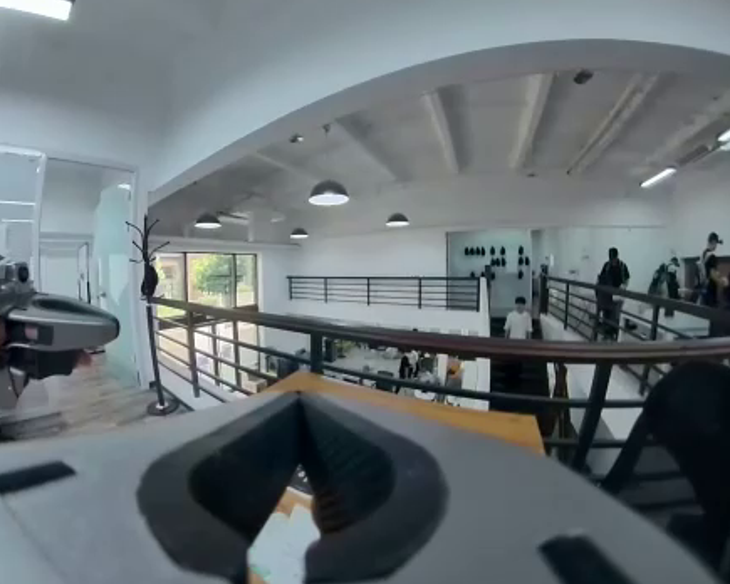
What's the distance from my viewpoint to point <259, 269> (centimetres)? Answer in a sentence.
The range from the camera to point <259, 269> is 712 cm.
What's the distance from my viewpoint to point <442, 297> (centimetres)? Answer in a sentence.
The range from the camera to point <442, 297> is 671 cm.
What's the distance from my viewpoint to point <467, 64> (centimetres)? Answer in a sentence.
The range from the camera to point <467, 64> is 90 cm.
